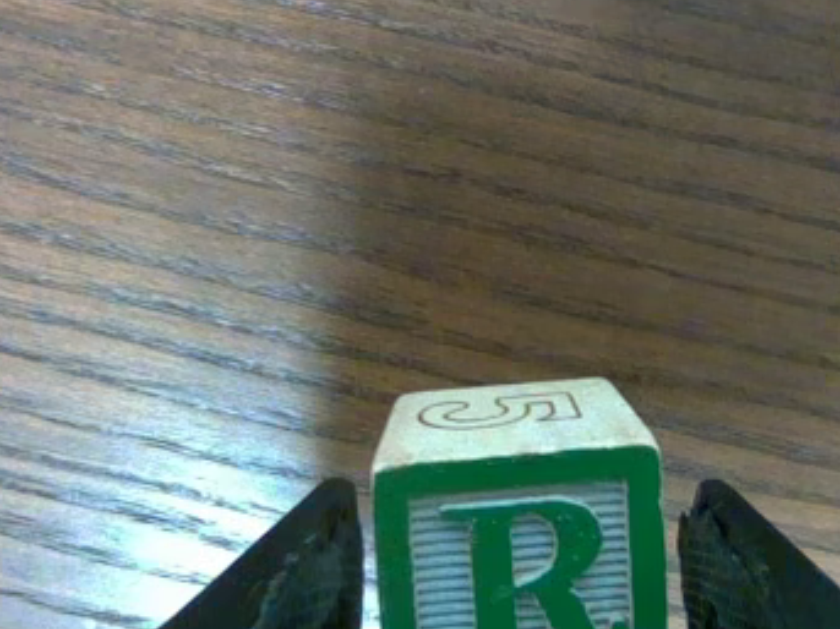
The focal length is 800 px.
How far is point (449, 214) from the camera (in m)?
0.11
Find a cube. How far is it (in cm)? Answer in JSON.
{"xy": [520, 517], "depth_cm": 8.0}
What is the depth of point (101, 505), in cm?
10.8
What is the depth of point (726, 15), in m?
0.11
